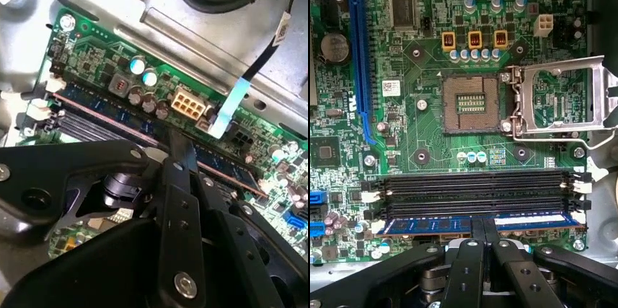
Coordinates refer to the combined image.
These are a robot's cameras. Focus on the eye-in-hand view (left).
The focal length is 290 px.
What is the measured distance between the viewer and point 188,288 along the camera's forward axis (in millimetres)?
62

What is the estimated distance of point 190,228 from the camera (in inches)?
3.24

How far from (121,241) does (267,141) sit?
5.61 inches

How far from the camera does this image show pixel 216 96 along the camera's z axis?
0.571 feet

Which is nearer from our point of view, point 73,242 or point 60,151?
point 60,151

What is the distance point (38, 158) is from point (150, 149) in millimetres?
62

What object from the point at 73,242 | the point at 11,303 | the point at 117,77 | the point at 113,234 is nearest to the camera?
the point at 11,303

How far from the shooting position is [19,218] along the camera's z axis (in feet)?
0.210

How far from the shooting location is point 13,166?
2.99 inches

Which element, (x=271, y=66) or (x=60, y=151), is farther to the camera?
(x=271, y=66)

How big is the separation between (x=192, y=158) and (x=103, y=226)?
0.112 meters

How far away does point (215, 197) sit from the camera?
0.116 metres

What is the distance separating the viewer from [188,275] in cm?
6.5

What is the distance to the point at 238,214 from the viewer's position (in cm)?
11.2

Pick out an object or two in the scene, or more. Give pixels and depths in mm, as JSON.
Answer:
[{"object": "ram", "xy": [118, 115], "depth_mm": 171}]

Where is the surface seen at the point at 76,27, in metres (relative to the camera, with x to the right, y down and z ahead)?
(-0.042, -0.069, 0.157)

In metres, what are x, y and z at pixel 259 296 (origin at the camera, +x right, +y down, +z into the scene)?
(0.025, 0.034, 0.067)

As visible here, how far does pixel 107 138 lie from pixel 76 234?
0.311ft
